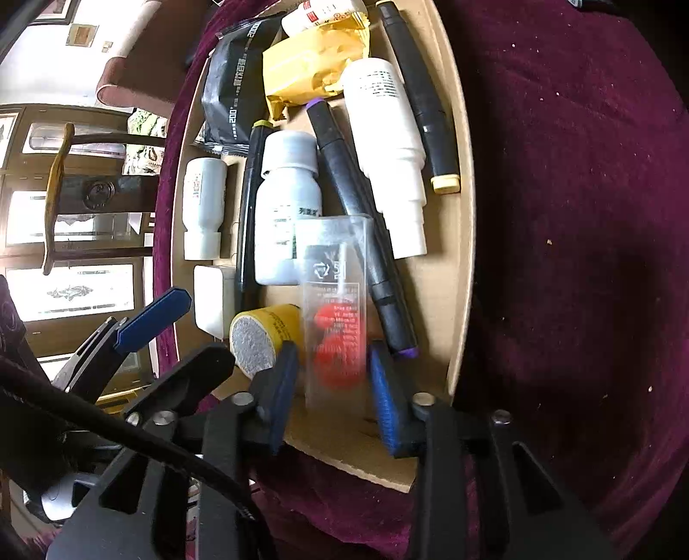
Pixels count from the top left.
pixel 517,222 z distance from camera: 87 mm
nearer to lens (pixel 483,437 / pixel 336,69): pixel 483,437
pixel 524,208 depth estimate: 85 mm
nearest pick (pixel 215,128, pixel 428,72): pixel 428,72
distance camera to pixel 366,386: 115 mm
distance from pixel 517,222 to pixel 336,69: 114 mm
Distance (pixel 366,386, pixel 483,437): 60 mm
